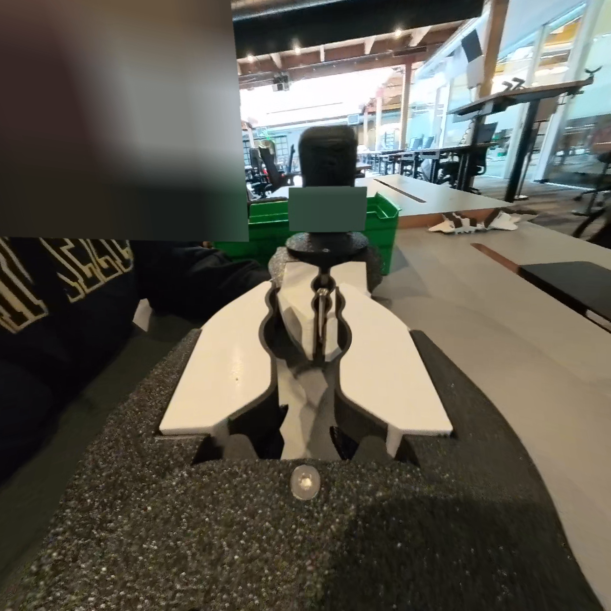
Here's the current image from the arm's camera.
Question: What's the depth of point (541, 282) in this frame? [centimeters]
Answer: 35.6 cm

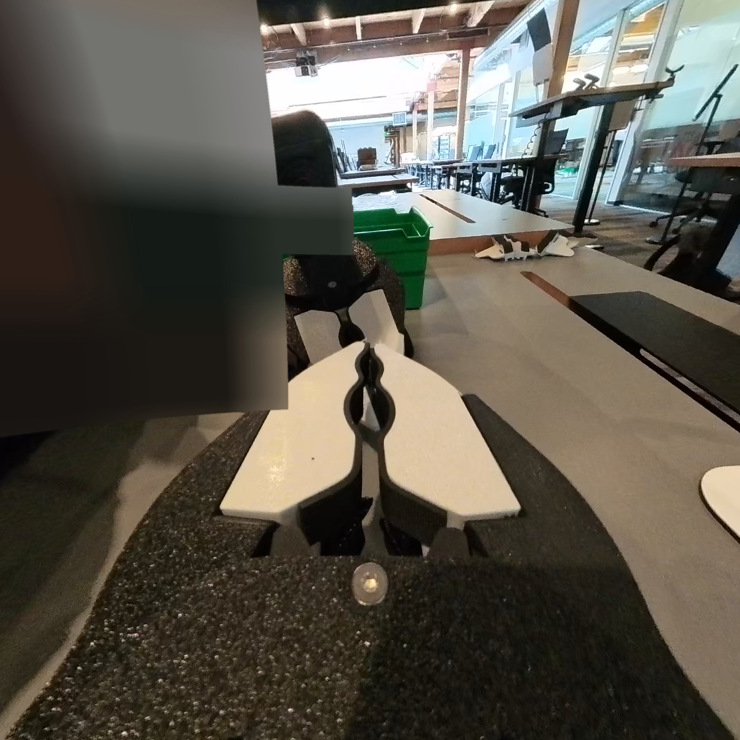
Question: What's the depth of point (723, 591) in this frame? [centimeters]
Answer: 13.7 cm

